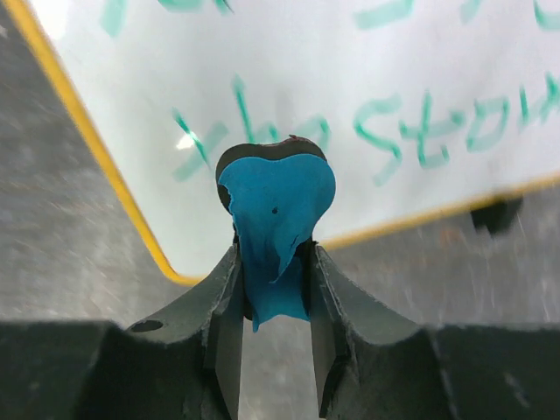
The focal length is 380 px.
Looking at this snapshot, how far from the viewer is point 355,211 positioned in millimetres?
219

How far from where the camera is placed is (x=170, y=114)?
0.512 feet

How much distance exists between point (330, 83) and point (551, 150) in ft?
0.51

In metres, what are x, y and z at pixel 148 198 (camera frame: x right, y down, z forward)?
(-0.062, -0.006, 0.180)

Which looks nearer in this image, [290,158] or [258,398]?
[290,158]

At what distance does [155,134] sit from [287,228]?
77mm

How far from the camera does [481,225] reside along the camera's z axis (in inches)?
10.27

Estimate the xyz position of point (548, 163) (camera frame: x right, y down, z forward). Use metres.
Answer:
(0.168, -0.029, 0.233)

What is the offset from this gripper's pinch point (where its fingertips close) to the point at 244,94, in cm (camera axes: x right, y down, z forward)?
(-1.4, -6.6, 0.9)

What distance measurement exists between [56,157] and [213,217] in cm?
12.7

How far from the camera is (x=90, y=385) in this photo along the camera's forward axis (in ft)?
0.10

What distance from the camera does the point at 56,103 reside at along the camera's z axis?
24.7cm

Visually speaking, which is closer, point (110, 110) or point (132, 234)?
point (110, 110)

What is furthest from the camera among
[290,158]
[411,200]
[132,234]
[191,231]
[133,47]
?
[132,234]

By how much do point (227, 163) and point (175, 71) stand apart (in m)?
0.06

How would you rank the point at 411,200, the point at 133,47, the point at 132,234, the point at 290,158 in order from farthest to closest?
the point at 132,234, the point at 411,200, the point at 133,47, the point at 290,158

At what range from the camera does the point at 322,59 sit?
6.20 inches

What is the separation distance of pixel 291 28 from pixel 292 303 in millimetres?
104

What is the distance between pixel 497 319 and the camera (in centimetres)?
26.3

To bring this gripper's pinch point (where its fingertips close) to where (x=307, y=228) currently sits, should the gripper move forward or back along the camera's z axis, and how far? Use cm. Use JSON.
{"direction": "back", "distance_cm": 2.5}

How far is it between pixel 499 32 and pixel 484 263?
0.519ft

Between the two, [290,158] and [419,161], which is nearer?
[290,158]

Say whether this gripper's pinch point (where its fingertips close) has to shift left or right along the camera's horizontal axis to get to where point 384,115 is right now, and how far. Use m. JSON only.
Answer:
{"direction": "right", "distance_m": 0.051}

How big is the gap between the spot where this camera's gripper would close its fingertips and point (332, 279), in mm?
46

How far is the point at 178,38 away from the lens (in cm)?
13.8

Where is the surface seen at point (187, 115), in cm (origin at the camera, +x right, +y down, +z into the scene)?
(-3.9, -3.9, 15.8)

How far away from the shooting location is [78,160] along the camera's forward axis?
246mm
